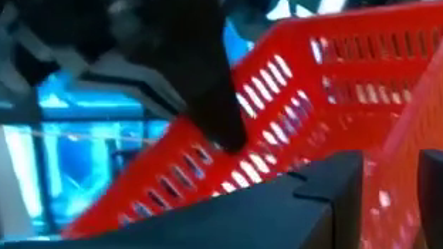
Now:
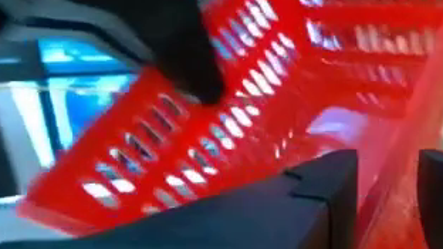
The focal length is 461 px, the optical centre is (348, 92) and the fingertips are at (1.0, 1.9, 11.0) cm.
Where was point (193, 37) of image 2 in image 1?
[223, 92]
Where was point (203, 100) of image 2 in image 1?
[226, 148]
